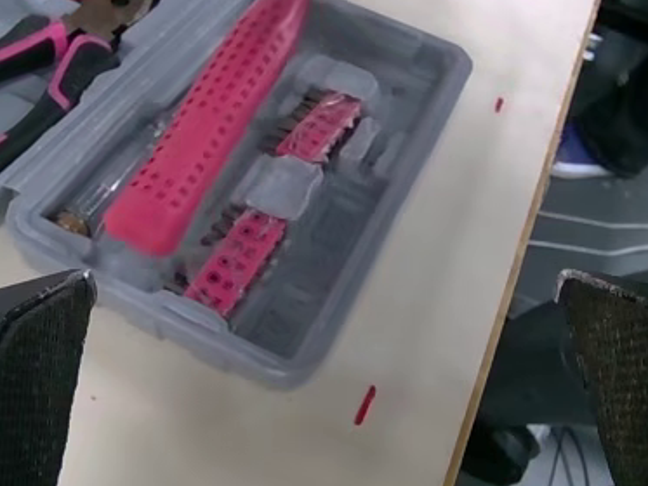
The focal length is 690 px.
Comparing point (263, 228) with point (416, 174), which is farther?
point (416, 174)

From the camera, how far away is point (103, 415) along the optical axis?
0.655 feet

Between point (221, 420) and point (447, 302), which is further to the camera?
point (447, 302)

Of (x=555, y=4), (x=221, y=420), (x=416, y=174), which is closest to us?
(x=221, y=420)

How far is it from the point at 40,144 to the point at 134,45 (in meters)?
0.076

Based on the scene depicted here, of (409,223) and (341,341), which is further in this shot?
(409,223)

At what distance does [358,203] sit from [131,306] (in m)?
0.098

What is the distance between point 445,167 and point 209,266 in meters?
0.121

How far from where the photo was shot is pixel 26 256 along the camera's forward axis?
0.710 feet

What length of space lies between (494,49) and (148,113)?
0.618 feet

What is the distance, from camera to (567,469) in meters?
1.046

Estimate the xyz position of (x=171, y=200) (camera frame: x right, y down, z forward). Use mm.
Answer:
(-46, -13, 205)

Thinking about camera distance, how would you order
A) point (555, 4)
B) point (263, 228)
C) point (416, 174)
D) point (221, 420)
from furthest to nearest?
point (555, 4) > point (416, 174) > point (263, 228) > point (221, 420)

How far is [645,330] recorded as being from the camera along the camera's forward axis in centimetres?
8.4

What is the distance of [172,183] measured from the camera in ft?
0.680

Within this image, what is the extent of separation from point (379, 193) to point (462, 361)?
0.237 ft

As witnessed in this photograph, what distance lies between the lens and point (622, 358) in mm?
90

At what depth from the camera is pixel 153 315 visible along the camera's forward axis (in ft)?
0.678

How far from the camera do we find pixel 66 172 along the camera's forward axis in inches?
9.30

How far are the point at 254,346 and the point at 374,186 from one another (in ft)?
0.306

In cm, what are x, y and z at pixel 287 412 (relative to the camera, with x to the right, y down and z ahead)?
(-1.1, 5.3, 21.3)

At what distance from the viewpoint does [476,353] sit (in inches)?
9.54

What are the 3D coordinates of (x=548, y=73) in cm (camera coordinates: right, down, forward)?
(11.4, -8.6, 35.4)
